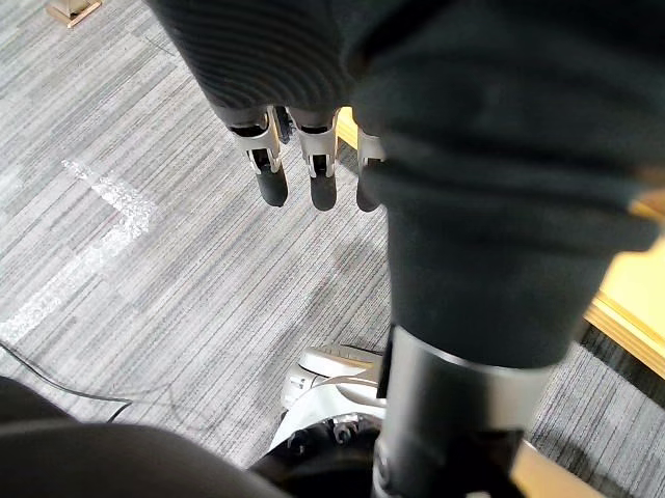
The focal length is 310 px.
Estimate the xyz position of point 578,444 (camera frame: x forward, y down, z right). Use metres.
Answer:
(0.533, 0.318, 0.402)

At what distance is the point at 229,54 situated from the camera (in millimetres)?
71

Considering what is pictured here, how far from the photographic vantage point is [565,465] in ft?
1.722

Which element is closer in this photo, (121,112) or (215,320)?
(215,320)

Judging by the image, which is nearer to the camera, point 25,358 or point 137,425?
point 137,425

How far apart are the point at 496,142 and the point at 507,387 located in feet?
0.137

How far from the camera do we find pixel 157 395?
1.748 feet

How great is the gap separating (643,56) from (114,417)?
71.2 centimetres

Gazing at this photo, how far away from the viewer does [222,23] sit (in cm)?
6.2

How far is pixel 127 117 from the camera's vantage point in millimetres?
689

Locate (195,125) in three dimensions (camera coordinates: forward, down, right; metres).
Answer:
(0.681, -0.290, -0.318)

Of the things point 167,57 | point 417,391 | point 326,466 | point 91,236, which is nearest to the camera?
point 417,391

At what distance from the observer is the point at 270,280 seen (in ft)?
1.922

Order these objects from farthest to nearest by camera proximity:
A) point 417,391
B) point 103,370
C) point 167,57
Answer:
1. point 167,57
2. point 103,370
3. point 417,391

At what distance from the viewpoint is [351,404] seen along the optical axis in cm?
15.1

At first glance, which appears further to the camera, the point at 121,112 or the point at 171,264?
the point at 121,112

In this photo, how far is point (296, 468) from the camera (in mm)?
118

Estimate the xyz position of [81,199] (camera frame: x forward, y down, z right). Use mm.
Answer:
(639, -120, -533)

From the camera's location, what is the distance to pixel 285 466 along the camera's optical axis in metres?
0.119

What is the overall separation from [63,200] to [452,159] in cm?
83.7

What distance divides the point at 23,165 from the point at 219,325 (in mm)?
565

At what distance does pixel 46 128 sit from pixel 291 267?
25.13 inches
